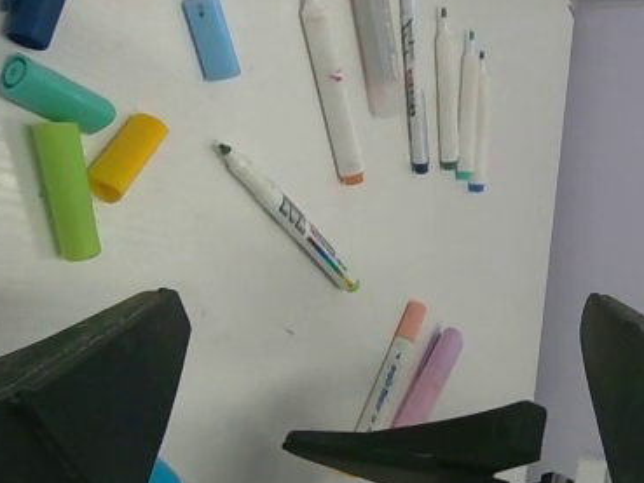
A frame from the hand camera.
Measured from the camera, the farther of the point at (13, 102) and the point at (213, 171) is the point at (213, 171).
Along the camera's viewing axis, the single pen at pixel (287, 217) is 308 mm out.
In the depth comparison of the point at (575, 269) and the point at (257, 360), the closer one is the point at (257, 360).
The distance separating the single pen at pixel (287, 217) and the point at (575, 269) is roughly 665 mm.
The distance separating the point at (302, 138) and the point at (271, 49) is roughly 45 mm.
